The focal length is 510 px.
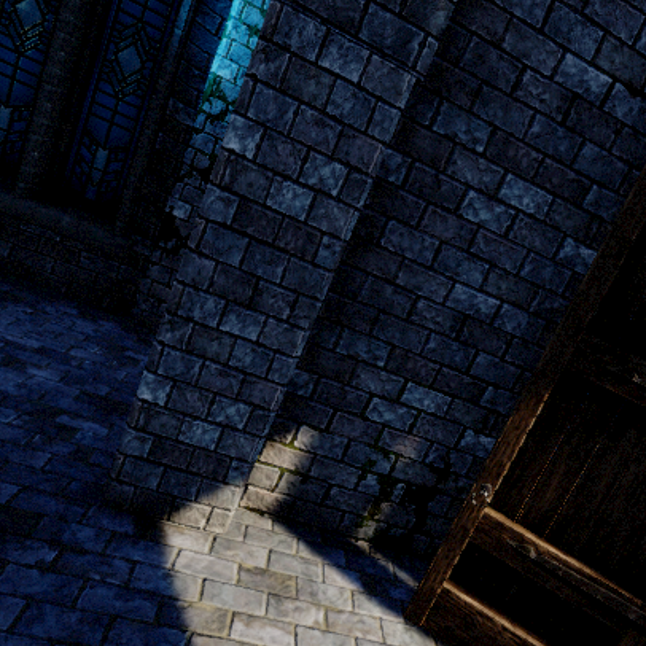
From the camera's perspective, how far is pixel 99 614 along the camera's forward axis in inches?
102

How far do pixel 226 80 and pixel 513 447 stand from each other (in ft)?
15.1

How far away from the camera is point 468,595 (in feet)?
9.88

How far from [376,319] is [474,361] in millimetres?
772

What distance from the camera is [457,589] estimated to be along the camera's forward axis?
3.04 m

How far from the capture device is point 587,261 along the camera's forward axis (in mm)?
3268

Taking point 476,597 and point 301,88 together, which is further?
point 476,597

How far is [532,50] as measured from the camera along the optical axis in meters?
2.93

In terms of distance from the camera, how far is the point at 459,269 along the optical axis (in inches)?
128

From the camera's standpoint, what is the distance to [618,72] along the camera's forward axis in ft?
9.72

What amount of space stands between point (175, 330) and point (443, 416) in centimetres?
187

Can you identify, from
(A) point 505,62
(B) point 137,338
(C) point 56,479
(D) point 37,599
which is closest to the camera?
(D) point 37,599

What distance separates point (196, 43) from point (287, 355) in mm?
4128

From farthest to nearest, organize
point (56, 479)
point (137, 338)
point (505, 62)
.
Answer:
point (137, 338) → point (56, 479) → point (505, 62)

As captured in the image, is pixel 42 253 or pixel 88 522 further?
pixel 42 253

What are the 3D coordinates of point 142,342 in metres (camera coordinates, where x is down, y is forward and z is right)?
(0.23, 5.81, -1.90)

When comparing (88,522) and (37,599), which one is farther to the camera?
(88,522)

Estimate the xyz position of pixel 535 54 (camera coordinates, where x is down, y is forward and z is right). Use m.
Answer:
(-1.58, 2.94, 1.26)

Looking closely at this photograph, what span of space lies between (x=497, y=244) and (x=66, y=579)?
121 inches

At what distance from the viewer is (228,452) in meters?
3.23

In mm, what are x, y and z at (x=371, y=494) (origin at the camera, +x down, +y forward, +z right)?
(1267, 3691, 373)

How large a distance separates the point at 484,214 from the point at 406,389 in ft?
4.18

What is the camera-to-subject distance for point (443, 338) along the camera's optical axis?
11.1 feet
